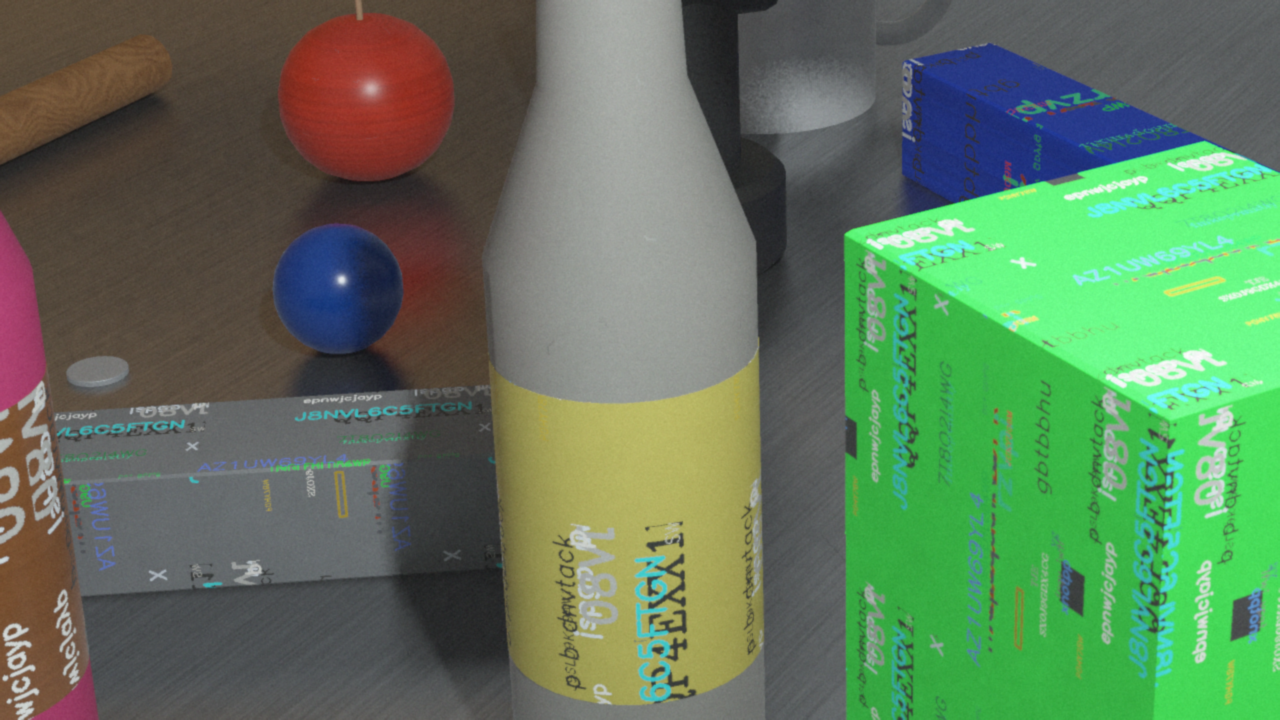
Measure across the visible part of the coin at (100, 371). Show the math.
Real size ~ 2.0 cm
Edges: (67, 376), (128, 367)
Apparent size = sqrt((128 - 67)**2 + (376 - 367)**2) = 62 px
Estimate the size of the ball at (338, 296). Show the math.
Real size ~ 4.2 cm
Edges: (338, 224), (338, 353)
Apparent size = 353 - 224 = 129 px
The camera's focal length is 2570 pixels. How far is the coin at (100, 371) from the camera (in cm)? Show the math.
Depth = focal length * real size / apparent size = 2570 * 2.0 / 62 = 82.9 cm
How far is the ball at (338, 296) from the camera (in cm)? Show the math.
Depth = focal length * real size / apparent size = 2570 * 4.2 / 129 = 83.7 cm
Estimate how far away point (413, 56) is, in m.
0.97
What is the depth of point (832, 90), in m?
1.03
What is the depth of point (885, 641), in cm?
40.1
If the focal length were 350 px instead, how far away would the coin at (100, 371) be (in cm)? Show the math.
Depth = focal length * real size / apparent size = 350 * 2.0 / 62 = 11.3 cm
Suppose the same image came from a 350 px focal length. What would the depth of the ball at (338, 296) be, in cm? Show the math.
Depth = focal length * real size / apparent size = 350 * 4.2 / 129 = 11.4 cm
